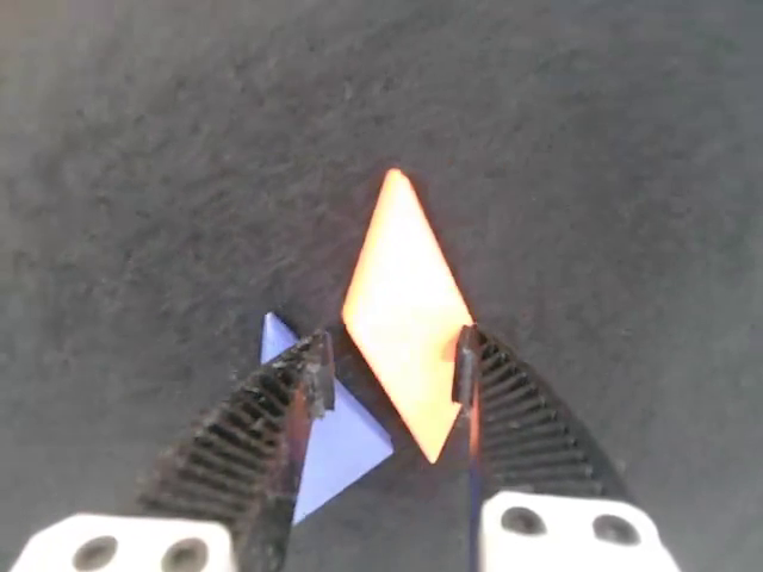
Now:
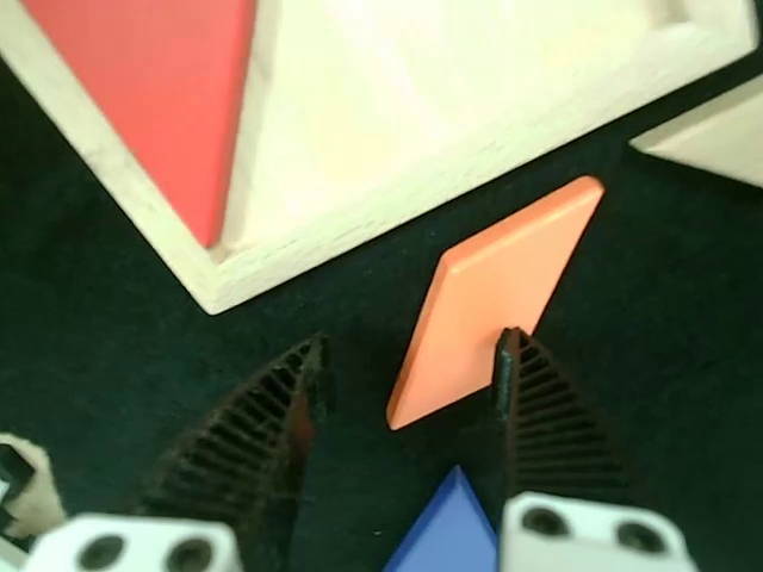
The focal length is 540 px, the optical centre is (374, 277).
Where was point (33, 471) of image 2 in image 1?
out of view
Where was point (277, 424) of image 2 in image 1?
on the gripper
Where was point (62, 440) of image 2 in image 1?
out of view
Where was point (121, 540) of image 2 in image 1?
on the gripper
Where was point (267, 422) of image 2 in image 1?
on the gripper
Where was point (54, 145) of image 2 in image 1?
out of view
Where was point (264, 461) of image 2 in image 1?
on the gripper
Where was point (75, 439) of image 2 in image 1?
out of view
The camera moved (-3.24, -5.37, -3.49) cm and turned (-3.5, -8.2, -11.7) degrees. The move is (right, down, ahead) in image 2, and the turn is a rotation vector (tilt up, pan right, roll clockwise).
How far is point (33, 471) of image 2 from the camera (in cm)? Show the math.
In image 1: out of view, so can't triangulate
Estimated depth: about 16.2 cm
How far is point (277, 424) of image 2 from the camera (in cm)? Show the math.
In image 1: it moves with the camera, so can't triangulate
Estimated depth: about 9.8 cm
